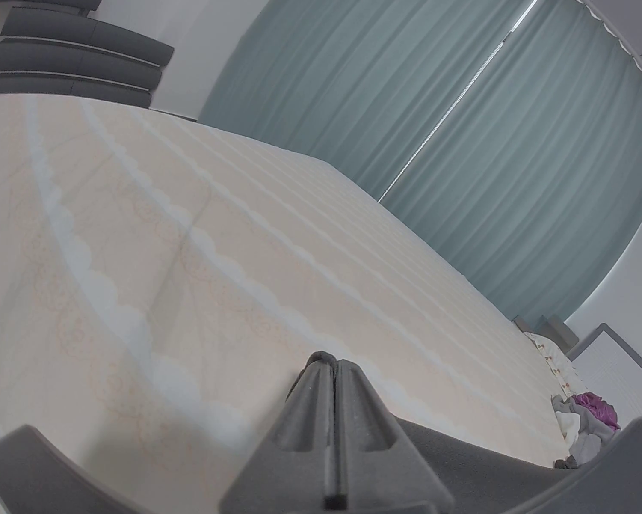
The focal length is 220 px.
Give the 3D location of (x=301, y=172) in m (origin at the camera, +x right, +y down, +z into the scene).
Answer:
(-0.050, -0.211, 0.535)

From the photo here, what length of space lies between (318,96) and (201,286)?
1.572 metres

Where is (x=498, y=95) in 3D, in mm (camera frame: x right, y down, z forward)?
(1041, -960, 881)

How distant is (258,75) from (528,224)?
2147 mm

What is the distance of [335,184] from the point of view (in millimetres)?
697

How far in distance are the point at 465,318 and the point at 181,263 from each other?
50.0 cm

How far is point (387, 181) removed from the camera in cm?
127.2

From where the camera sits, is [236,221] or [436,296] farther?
[436,296]

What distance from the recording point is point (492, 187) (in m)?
1.064

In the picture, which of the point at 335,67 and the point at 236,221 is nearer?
the point at 236,221

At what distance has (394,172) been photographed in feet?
4.080

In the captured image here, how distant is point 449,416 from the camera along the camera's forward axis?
0.466 feet

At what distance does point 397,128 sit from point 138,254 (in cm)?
142.4

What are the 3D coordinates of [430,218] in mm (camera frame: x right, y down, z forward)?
(663, -236, 1243)

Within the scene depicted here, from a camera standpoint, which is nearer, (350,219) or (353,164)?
(350,219)

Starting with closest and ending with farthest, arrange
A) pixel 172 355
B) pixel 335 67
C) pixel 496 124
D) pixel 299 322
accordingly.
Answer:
pixel 172 355, pixel 299 322, pixel 496 124, pixel 335 67

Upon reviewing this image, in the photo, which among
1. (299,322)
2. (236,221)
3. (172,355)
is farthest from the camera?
(236,221)

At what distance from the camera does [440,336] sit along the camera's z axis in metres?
0.256

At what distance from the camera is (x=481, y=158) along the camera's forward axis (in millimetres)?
1041

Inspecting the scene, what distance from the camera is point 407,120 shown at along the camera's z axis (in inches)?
44.63

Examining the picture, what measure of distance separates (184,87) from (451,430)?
2.270 meters

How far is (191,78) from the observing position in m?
1.322

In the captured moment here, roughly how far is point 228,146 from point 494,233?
1462 millimetres
